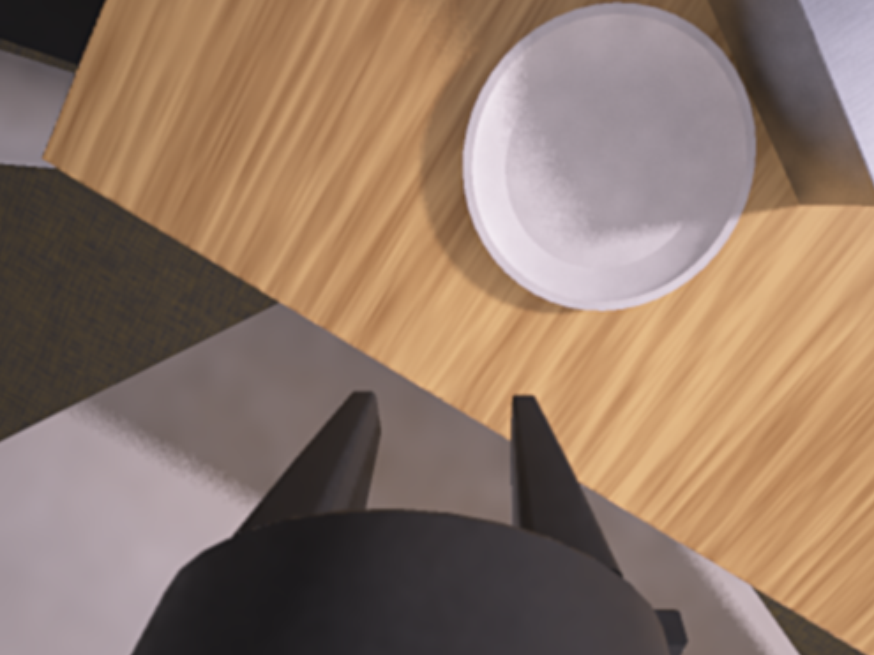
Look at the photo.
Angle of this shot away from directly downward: 15 deg
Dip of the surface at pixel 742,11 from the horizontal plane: 90 deg
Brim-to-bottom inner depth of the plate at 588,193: 0.7 cm
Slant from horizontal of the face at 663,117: 0 deg
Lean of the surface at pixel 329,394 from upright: 0 deg
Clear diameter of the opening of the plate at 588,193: 12.5 cm
